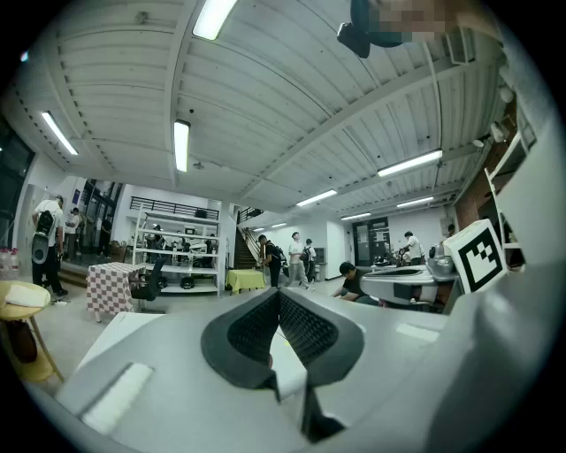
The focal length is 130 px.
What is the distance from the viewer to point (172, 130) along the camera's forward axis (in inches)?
54.70

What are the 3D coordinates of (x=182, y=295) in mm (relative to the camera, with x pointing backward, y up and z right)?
(-2534, -1688, -2326)

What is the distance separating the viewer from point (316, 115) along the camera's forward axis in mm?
1520

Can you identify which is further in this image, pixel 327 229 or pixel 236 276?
pixel 327 229

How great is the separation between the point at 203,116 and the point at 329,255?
18.135ft

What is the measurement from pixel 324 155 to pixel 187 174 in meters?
3.24

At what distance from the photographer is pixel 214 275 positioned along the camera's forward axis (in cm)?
340.4

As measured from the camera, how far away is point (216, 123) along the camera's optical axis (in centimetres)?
159.6

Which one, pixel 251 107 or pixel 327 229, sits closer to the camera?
pixel 251 107

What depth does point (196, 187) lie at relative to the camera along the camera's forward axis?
3477mm

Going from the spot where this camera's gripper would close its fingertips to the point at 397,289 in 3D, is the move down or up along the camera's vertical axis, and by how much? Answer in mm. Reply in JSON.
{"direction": "down", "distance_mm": 30}

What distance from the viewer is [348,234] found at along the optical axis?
6064mm

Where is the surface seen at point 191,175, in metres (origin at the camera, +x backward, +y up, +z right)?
(-2.937, 1.245, -2.276)

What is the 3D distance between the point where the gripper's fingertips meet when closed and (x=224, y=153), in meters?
2.81

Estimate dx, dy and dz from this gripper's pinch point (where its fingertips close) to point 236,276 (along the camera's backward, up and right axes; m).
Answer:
(-2.557, -1.065, -0.946)

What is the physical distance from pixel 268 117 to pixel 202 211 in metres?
2.67

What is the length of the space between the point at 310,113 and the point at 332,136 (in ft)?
1.93

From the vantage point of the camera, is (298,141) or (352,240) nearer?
(298,141)

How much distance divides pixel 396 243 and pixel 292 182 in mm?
5448

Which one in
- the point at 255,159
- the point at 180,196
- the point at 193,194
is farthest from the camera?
the point at 180,196

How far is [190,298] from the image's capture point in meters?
2.45

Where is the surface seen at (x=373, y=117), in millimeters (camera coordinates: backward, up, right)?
(-1366, 1532, 1330)

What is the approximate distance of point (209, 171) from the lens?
2832 mm

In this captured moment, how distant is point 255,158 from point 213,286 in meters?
3.27

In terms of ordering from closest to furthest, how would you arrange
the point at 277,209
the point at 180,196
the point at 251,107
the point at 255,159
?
the point at 251,107 → the point at 255,159 → the point at 277,209 → the point at 180,196

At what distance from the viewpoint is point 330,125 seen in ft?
5.06

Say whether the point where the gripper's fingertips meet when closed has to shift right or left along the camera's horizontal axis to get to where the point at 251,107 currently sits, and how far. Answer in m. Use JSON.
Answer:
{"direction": "left", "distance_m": 0.388}
